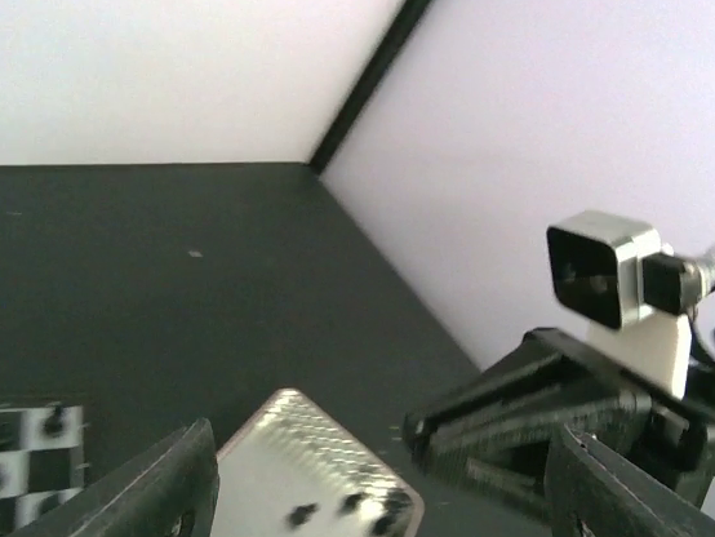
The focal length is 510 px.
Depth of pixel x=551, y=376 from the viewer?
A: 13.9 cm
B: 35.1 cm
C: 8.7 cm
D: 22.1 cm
D
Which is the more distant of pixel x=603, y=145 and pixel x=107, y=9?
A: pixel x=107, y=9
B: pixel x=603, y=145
B
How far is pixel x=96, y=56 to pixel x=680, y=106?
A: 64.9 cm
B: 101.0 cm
A
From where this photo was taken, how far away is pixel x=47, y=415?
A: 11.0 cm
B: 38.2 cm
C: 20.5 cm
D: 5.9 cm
B
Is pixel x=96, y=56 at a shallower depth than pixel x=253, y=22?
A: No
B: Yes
B
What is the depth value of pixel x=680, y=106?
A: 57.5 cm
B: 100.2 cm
A
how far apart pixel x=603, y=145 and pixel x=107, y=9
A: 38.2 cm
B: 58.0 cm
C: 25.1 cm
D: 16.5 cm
B
